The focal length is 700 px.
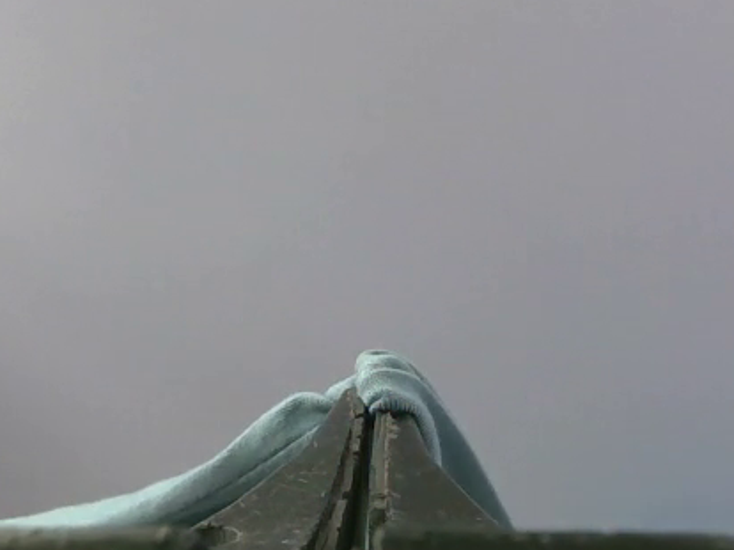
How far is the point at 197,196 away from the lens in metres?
0.828

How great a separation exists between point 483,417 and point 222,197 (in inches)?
16.03

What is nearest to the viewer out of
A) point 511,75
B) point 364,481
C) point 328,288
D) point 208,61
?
point 364,481

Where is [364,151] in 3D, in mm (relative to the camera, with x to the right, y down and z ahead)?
(-2, -134, 773)

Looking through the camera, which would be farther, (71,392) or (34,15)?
(71,392)

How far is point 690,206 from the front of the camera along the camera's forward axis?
2.366ft

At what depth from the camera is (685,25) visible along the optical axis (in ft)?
2.209

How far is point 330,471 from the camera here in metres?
0.095

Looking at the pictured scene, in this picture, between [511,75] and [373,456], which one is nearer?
[373,456]

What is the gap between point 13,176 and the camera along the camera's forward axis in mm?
870

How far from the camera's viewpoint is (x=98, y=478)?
0.990 meters

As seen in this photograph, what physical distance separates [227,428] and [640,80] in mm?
647

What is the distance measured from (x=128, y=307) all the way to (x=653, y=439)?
66.8 cm

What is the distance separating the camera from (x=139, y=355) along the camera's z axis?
91.3 cm

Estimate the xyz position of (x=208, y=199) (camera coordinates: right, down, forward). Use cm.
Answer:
(-18.4, -8.7, 82.7)

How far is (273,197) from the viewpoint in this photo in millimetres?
810

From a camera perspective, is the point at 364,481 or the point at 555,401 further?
the point at 555,401

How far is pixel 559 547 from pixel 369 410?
94 millimetres

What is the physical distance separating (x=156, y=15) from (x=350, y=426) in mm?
758

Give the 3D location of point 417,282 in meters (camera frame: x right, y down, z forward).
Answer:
(0.059, 0.010, 0.807)

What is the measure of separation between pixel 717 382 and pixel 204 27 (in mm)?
691

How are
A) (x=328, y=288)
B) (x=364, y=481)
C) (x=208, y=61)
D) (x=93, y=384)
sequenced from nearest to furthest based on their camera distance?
(x=364, y=481) < (x=208, y=61) < (x=328, y=288) < (x=93, y=384)

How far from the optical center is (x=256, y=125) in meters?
0.789
